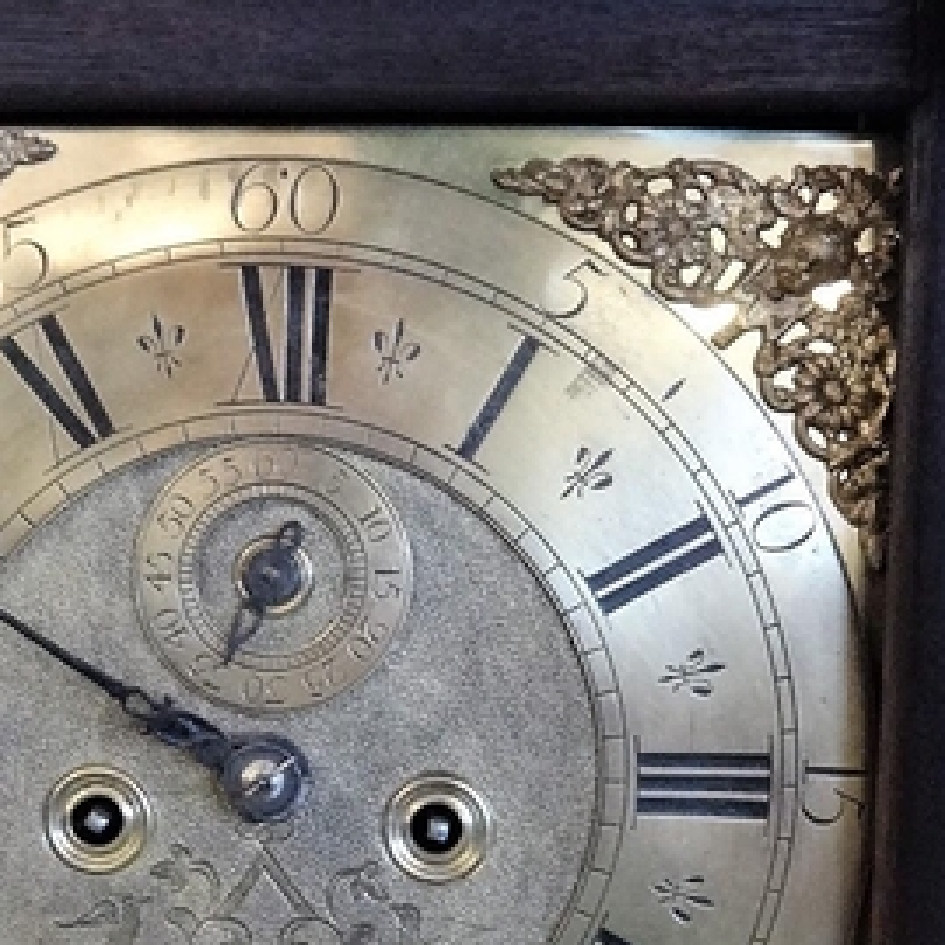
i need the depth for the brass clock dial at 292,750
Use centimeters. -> Roughly 68.3cm from the viewpoint.
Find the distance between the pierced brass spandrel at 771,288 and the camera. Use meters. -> Around 0.684m.
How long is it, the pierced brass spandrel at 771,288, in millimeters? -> Estimated 104mm.
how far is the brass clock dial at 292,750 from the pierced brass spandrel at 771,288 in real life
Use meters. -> 0.158m
